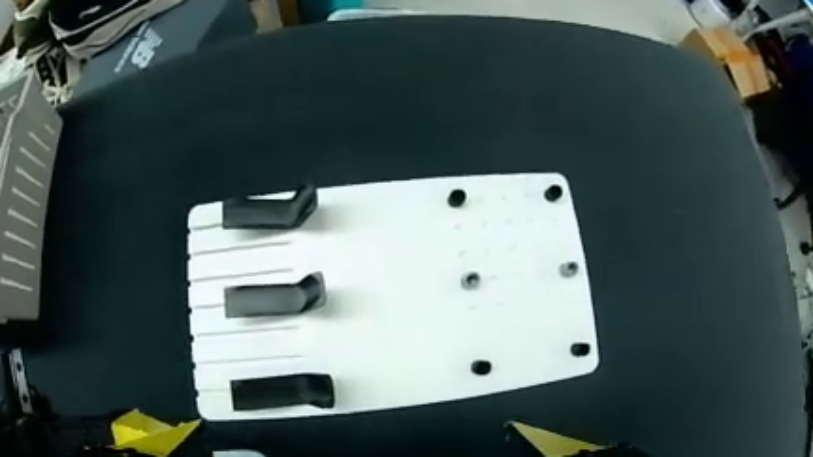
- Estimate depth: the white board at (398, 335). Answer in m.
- Its depth is about 0.266 meters.
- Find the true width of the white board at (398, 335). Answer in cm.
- Maybe 15.8 centimeters.
